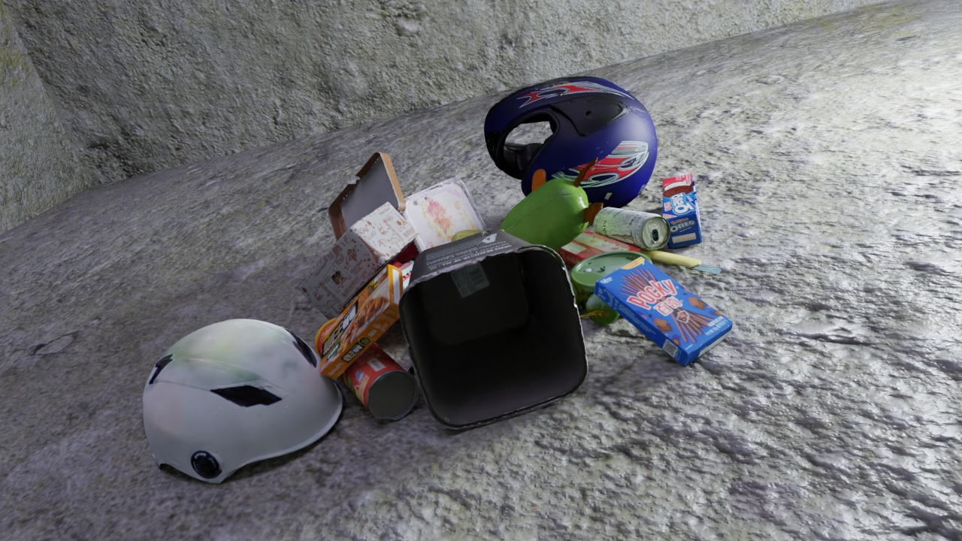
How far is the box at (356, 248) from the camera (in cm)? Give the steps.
Edge pixels: (400, 186), (307, 297)
True size ≈ 24.4 cm
Size in pixels = √((400 − 307)² + (297 − 186)²) = 145 px
Focal length ≈ 690 px
Distance from the camera = focal length × true size / size in pixels = 690 × 24.4 / 145 = 116.1 cm
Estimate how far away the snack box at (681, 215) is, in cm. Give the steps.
Edge pixels: (675, 176), (685, 246)
True size ≈ 12.4 cm
Size in pixels = √((685 − 675)² + (246 − 176)²) = 71 px
Distance from the camera = focal length × true size / size in pixels = 690 × 12.4 / 71 = 120.5 cm
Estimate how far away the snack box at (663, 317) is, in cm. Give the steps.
Edge pixels: (616, 270), (712, 347)
True size ≈ 15.7 cm
Size in pixels = √((712 − 616)² + (347 − 270)²) = 123 px
Distance from the camera = focal length × true size / size in pixels = 690 × 15.7 / 123 = 88.1 cm
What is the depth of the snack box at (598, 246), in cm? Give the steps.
Edge pixels: (566, 263), (638, 248)
True size ≈ 12.3 cm
Size in pixels = √((638 − 566)² + (263 − 248)²) = 74 px
Distance from the camera = focal length × true size / size in pixels = 690 × 12.3 / 74 = 114.7 cm
